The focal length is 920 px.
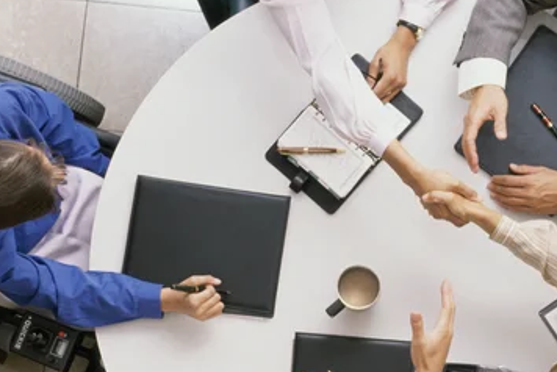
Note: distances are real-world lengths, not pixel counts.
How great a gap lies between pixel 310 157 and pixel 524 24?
22.9 inches

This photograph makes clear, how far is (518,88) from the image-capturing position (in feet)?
6.73

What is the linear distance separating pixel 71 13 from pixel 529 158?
173 centimetres

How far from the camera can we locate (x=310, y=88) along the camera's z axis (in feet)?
6.93

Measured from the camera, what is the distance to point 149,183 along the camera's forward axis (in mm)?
2099

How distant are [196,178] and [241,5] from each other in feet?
1.95

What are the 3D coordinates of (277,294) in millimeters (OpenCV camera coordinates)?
(-1, 239, 2027)

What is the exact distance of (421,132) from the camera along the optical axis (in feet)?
6.77

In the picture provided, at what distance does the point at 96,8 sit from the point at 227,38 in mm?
1103

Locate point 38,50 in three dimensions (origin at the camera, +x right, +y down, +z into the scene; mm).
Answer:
(-761, -429, 3128)

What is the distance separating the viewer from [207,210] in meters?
2.08

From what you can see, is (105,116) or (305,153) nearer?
(305,153)

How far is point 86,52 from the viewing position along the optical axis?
3.11 m

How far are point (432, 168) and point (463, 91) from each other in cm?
18

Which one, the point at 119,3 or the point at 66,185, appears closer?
the point at 66,185

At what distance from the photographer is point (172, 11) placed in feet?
10.2

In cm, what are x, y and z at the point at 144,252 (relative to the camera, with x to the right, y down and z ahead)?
(-29, 15, 209)

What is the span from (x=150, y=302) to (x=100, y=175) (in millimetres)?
533

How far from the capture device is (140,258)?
82.3 inches

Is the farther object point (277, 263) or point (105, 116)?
point (105, 116)

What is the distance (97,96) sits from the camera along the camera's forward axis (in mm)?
3075
